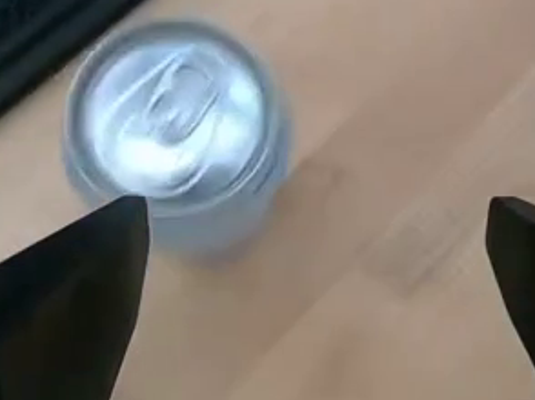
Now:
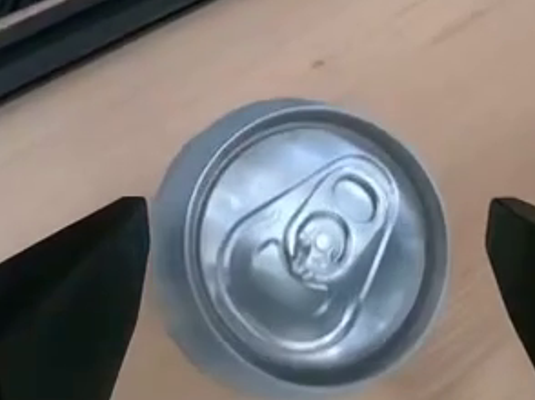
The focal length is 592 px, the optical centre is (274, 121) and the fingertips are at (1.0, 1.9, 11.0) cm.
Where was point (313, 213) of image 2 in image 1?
[161, 96]
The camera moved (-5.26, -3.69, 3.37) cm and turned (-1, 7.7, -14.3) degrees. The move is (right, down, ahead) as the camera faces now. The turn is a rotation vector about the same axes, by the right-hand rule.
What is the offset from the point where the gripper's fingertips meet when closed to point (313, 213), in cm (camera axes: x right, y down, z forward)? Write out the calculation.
In image 1: (161, 96)
Lens distortion: small
With the camera's turn undone = (161, 96) rotated by (1, -7.7, 14.3) degrees = (88, 46)
Shift in x = 88 - 313 = -225 px
Pixels from centre = 88 - 274 = -186 px
Depth = (focal length * move right - pixels from centre * move ahead) / shift = (592 * (-5.26) - (-186) * 3.37) / (-225) = (-3113.92 - (-626.82)) / (-225) = -2487.1 / (-225) = 11.1 cm
Right of the camera = (x - centre x) * depth / focal length = (313 - 274) * 11.1 / 592 = 0.7 cm
Down from the camera = (y - centre y) * depth / focal length = (213 - 121) * 11.1 / 592 = 1.7 cm
From the fingertips = (right, down, depth) - fingertips = (0.7, 1.7, 11.1) - (1.0, 1.9, 11.0) = (-0.3, -0.2, 0.1) cm
If I closed now, would that point be between the fingertips? yes
